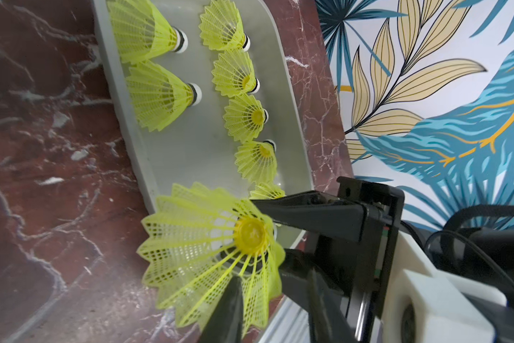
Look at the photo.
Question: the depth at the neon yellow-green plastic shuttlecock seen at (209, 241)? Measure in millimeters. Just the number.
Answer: 129

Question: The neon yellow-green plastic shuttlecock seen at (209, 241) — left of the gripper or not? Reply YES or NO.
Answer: YES

